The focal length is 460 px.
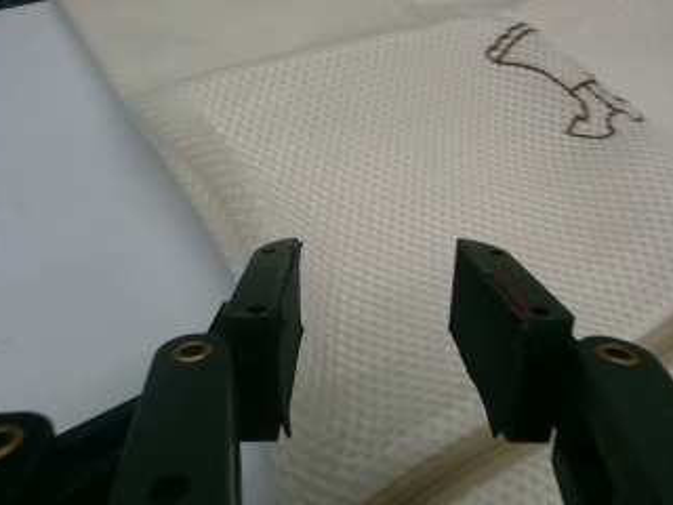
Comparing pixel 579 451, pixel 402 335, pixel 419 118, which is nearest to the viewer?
pixel 579 451

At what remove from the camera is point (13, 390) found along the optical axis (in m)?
0.139

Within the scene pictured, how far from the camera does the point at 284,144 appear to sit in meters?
0.192

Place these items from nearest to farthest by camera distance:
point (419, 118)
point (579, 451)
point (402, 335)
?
point (579, 451), point (402, 335), point (419, 118)

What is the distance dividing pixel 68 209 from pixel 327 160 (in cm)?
10.6

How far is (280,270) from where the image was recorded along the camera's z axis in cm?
9.1

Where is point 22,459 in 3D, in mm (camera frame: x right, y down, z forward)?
(-37, 24, 53)

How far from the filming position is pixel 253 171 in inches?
7.21

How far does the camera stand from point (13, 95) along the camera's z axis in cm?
21.9

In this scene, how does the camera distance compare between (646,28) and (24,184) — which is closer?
(24,184)

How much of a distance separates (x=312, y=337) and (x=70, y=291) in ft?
0.287

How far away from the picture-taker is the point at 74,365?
0.475ft

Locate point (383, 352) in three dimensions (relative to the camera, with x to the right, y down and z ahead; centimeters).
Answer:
(1.6, 3.3, 15.1)

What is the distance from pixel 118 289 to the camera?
0.528 feet

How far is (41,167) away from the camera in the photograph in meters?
0.193

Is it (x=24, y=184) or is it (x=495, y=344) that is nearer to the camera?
(x=495, y=344)

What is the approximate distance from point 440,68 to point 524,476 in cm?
18.3

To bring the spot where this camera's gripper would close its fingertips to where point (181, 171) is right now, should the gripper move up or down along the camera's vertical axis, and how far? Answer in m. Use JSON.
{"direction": "up", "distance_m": 0.039}

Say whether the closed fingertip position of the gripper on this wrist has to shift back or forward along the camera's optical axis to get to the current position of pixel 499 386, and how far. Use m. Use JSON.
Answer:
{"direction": "back", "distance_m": 0.032}

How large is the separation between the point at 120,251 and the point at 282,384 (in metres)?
0.117

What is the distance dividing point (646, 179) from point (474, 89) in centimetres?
8.6

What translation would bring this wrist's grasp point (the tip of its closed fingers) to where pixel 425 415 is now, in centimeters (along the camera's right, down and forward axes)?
(1.5, 3.6, 0.9)

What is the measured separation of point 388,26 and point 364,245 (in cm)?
16.0

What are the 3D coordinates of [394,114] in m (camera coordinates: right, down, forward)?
(0.026, -0.063, 0.209)

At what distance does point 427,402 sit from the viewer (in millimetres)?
127

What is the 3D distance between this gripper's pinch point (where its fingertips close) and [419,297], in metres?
0.055
